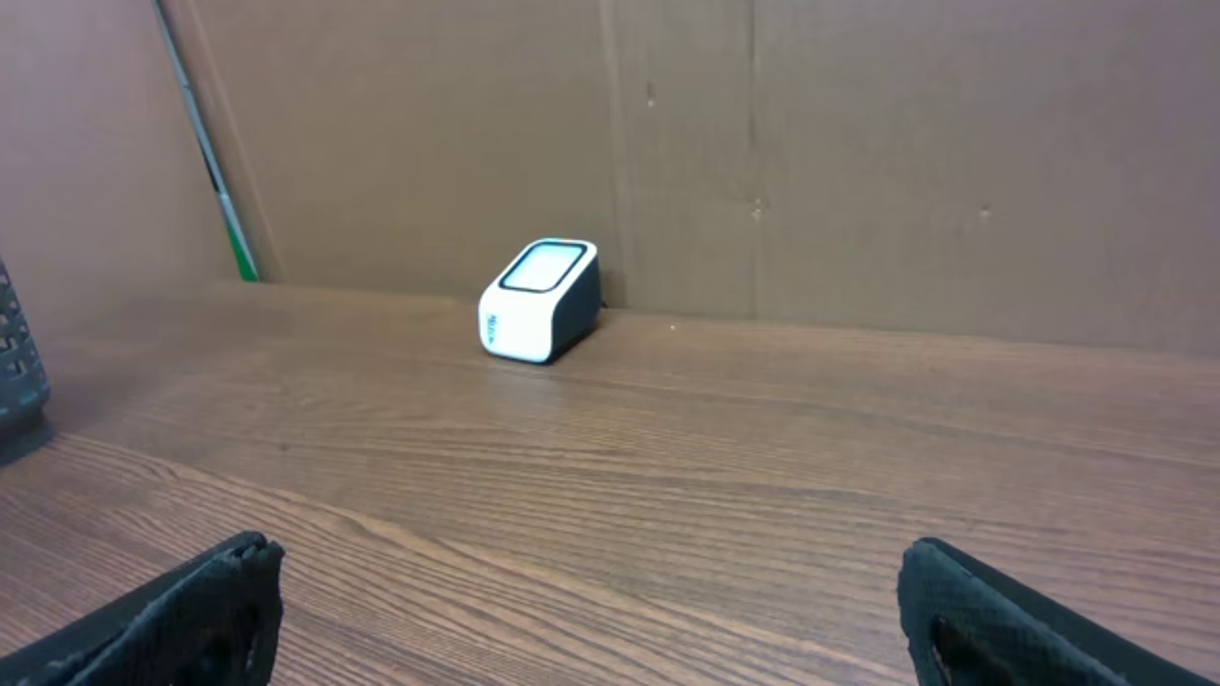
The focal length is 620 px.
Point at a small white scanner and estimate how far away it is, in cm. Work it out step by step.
Pixel: (540, 303)
Opposite edges: (481, 301), (601, 301)
Size in pixels = 601 - 481 = 120 px
True size ~ 12.3 cm
Distance from the camera = focal length * true size / size in pixels = 620 * 12.3 / 120 = 63.5 cm
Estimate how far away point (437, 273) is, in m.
0.829
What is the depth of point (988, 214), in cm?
51.9
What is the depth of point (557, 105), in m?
0.649
